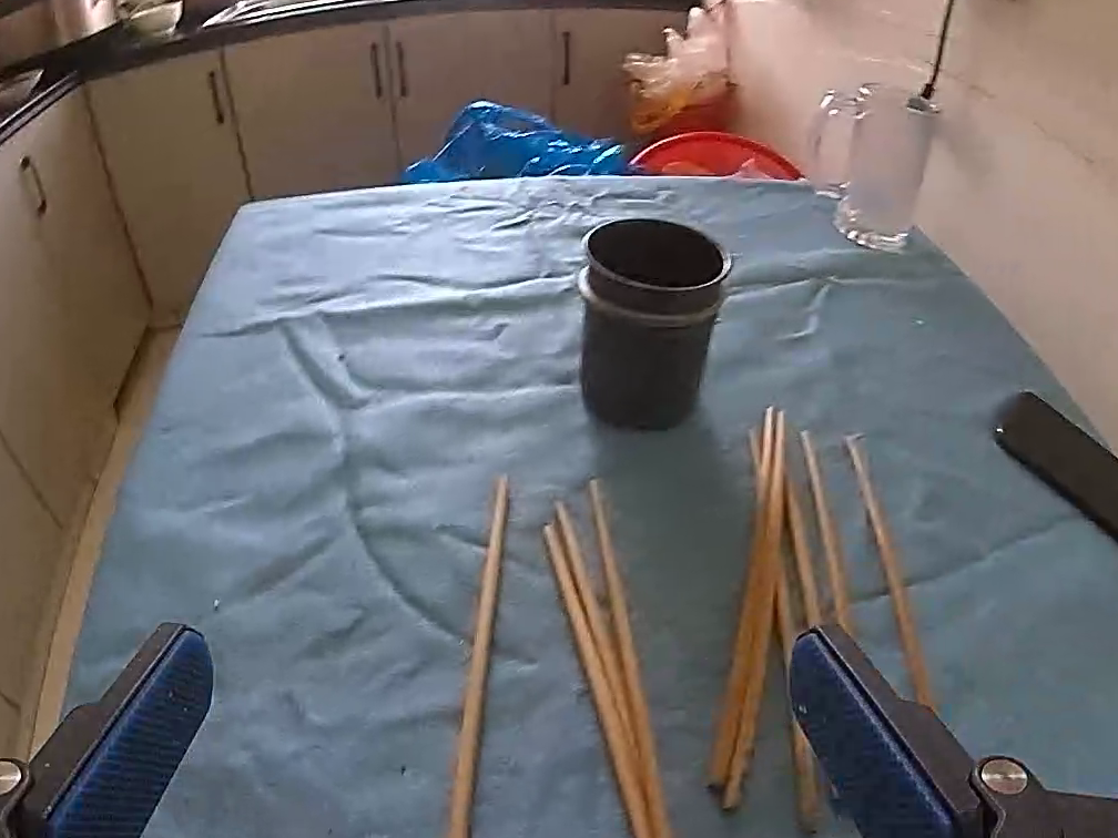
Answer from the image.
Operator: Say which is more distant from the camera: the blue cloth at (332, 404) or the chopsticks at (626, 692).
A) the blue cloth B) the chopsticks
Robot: A
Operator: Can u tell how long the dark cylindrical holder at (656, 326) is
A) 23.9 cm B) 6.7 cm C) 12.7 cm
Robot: C
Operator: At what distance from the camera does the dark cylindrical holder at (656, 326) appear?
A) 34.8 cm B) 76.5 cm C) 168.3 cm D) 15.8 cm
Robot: A
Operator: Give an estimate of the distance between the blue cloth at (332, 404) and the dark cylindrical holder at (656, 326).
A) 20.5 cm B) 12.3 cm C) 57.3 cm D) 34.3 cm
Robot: A
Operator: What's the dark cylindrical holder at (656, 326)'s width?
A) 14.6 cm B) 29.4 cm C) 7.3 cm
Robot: C
